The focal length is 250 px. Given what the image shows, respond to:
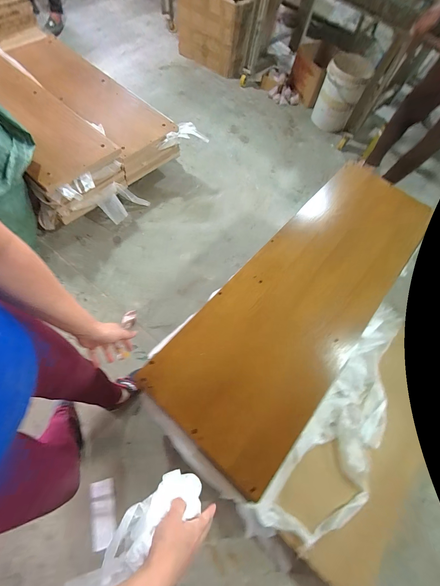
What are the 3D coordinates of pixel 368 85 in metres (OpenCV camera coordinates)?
(1.002, -1.403, 1.697)

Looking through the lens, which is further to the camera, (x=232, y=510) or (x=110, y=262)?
(x=110, y=262)

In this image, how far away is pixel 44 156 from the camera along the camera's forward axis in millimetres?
1119

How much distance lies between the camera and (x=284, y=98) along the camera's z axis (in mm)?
2124

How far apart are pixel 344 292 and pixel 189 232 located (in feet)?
3.227

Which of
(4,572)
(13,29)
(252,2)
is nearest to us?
(4,572)

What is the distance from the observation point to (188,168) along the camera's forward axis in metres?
1.705

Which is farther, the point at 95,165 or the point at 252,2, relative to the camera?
the point at 252,2

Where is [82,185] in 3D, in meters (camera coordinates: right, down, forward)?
(-0.629, -0.490, 1.127)

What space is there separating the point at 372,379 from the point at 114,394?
1.068 meters

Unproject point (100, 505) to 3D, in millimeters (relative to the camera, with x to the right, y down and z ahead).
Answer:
(-455, 809, 920)

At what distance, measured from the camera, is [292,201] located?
66.88 inches

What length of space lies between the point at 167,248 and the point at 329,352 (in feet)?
3.393

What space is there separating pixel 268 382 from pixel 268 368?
3.7cm

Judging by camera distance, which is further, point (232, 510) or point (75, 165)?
point (75, 165)

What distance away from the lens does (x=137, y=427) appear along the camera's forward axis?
1.026m

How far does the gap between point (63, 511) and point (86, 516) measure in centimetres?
9.4

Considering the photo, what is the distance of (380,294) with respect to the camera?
79.5cm

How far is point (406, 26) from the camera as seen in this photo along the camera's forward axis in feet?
4.747

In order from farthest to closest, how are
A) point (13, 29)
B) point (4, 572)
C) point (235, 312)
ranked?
1. point (13, 29)
2. point (4, 572)
3. point (235, 312)

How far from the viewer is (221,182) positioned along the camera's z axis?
1686mm

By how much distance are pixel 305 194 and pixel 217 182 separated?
0.605m

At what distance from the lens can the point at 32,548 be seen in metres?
0.861
